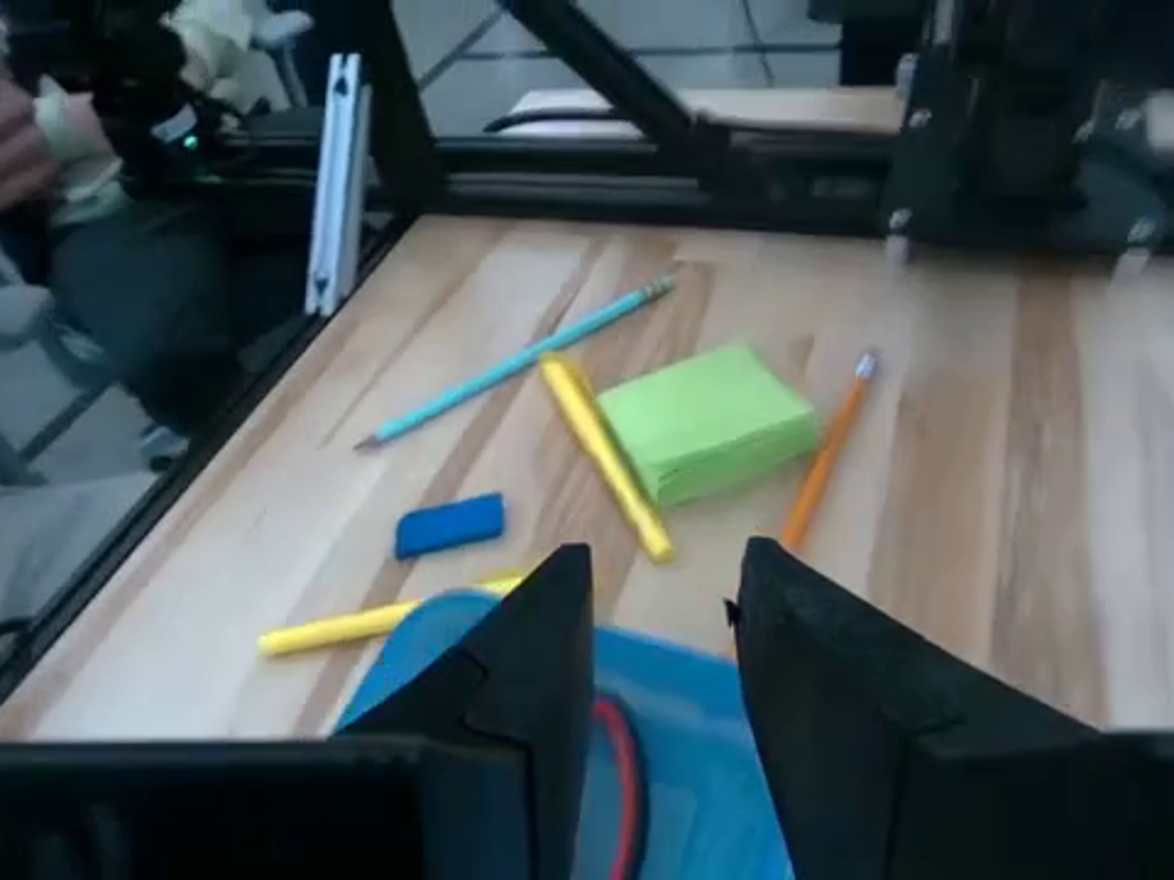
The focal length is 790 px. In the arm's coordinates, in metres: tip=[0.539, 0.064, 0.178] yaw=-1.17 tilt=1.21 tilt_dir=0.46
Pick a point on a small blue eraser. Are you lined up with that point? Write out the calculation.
Small blue eraser: at (451, 524)
Spot straight below the gripper: below the image
Gap right in the image ≈ -0.099 m
Gap up in the image ≈ 0.168 m
Image right, in the arm's axes = (cos(yaw), sin(yaw)) = (cos(-1.17), sin(-1.17)) = (0.390, -0.921)
Image up, in the arm's axes = (-sin(yaw), cos(yaw)) = (0.921, 0.390)
Move = gap right * image right + gap up * image up = -0.099 * (0.390, -0.921) + 0.168 * (0.921, 0.390) = (0.116, 0.157) m
Goal = tip + move = (0.539, 0.064) + (0.116, 0.157) = (0.655, 0.221) m
Distance to move = sqrt(0.116^2 + 0.157^2) = 0.195 m
Lined up (within 0.02 m)? 0.195 >= 0.02, so no
